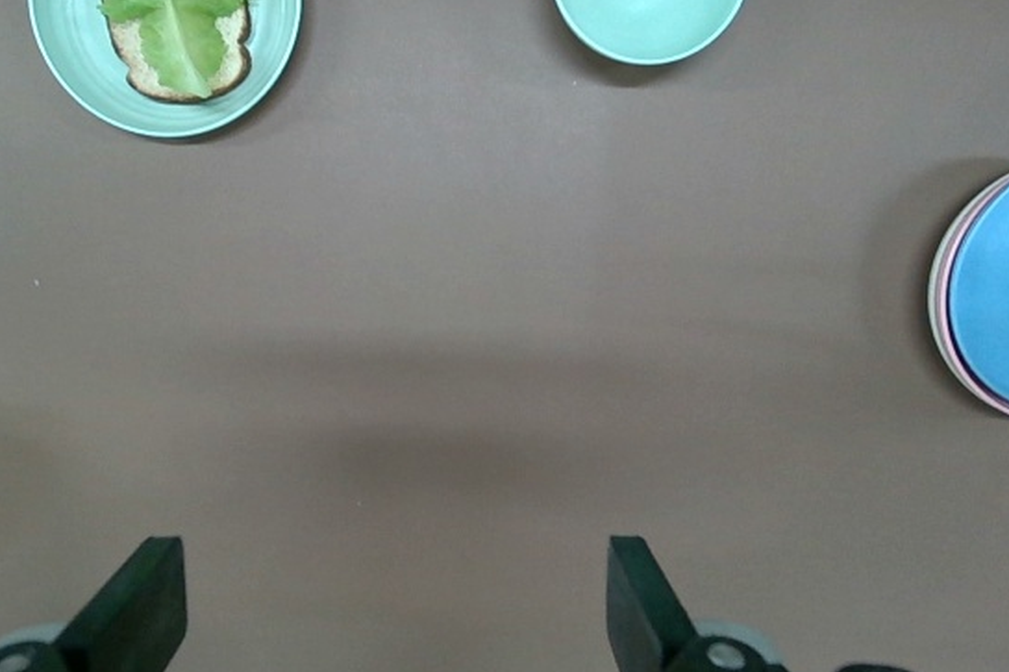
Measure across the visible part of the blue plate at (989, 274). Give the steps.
Actual size ≈ 13.5 cm
Edge pixels: (988, 204), (988, 387)
Size in pixels = 387 − 204 = 183 px
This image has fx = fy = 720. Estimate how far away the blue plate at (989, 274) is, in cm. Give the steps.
Depth = focal length × actual size / size in pixels = 720 × 13.5 / 183 = 53.1 cm
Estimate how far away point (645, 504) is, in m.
0.566
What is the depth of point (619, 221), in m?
0.545
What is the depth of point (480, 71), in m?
0.537
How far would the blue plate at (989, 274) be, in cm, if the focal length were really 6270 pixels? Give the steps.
Depth = focal length × actual size / size in pixels = 6270 × 13.5 / 183 = 462.5 cm
